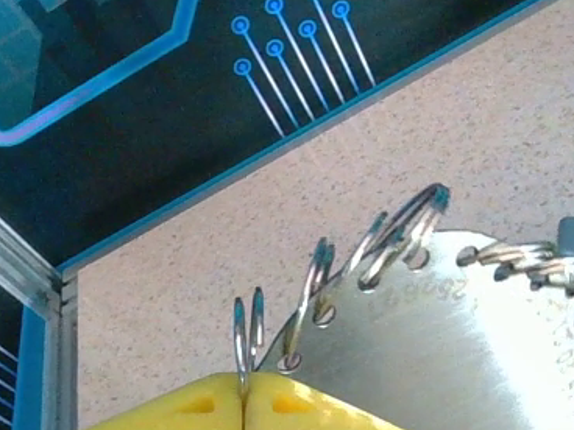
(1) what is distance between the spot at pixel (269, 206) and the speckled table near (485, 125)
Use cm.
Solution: Roughly 20.3 centimeters.
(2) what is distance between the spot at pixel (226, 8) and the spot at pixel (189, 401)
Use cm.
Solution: Roughly 52.5 centimeters.
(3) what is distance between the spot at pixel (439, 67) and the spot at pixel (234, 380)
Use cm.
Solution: Roughly 59.4 centimeters.
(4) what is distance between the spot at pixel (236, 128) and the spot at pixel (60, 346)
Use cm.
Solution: Roughly 28.3 centimeters.
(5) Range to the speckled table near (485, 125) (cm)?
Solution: Depth: 52.6 centimeters.
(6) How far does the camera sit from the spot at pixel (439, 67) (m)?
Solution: The depth is 0.631 meters.
